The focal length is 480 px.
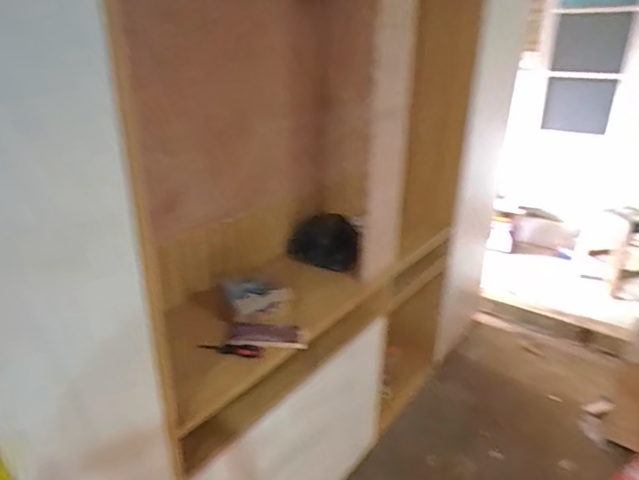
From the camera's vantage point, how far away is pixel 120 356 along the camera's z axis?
87.1cm

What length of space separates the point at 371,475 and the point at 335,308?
3.238ft

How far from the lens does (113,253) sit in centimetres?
70.5

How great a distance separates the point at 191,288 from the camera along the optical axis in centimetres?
181.3

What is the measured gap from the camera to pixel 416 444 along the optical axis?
2.26 metres

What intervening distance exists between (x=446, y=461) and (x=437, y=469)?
6.9 centimetres

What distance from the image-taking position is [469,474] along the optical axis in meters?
2.14

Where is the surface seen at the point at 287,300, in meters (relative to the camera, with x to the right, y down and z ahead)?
(-0.099, 0.191, 1.517)

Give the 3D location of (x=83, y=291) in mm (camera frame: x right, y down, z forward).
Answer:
(-366, 80, 760)

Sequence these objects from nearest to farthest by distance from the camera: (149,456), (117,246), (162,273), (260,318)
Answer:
(117,246), (149,456), (260,318), (162,273)

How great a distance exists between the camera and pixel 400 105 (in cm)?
155.1

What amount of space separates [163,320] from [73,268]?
90.3 centimetres

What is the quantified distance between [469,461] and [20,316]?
2.07m

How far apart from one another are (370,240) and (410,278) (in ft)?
1.12

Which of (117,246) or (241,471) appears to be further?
(241,471)

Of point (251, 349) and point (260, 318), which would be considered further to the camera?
point (260, 318)

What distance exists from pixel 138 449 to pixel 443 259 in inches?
57.87

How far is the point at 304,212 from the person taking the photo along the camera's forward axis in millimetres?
2186

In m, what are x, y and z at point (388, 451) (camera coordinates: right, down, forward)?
(0.320, 0.984, 2.229)

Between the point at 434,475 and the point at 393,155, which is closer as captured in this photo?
the point at 393,155

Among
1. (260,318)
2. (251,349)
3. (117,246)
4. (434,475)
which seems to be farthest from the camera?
(434,475)

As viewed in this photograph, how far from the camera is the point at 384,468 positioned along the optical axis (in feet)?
7.09

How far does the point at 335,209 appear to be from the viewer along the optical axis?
2238 millimetres
